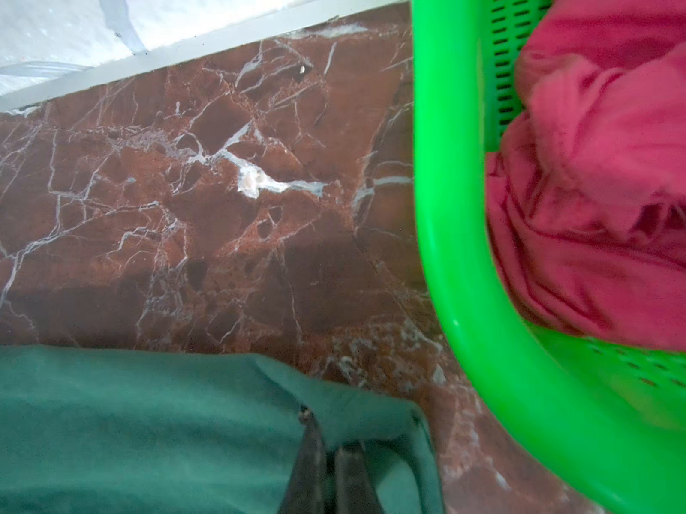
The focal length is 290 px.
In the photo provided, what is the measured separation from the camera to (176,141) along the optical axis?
21.5 centimetres

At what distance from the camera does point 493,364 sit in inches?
2.65

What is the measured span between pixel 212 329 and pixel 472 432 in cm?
16.2

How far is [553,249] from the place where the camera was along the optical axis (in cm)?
13.0

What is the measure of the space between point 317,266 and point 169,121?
0.164 meters

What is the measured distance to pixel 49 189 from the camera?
23.8 centimetres

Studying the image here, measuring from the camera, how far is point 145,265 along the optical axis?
206 millimetres

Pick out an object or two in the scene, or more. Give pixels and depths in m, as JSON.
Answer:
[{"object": "table", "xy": [192, 200], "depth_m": 0.205}]

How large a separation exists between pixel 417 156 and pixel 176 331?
0.630ft

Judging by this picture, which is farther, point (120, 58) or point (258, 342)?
point (120, 58)

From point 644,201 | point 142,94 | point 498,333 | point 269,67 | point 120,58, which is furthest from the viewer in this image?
point 120,58

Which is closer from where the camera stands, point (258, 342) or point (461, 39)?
point (461, 39)

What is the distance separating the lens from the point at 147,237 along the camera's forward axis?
8.22 inches

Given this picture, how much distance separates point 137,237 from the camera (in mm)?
211

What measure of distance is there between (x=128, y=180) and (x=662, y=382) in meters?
0.315

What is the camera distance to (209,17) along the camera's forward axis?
0.777 ft

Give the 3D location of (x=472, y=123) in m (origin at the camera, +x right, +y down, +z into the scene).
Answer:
(0.033, -0.032, 0.077)

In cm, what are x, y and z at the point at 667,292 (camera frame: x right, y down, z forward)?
(12.5, 1.3, 12.0)
